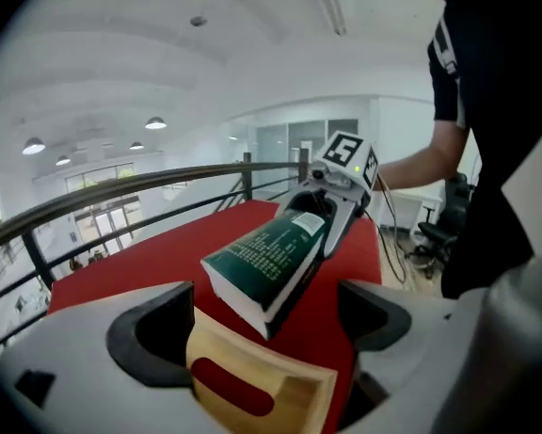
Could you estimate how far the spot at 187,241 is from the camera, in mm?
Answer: Roughly 502 mm.
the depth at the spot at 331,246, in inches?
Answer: Maybe 6.7 in.
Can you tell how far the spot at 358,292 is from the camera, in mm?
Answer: It's about 82 mm away.
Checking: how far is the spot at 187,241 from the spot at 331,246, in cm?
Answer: I get 52.4 cm.
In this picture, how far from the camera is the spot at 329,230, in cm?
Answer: About 18.2 cm from the camera.
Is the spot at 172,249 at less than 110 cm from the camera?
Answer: yes
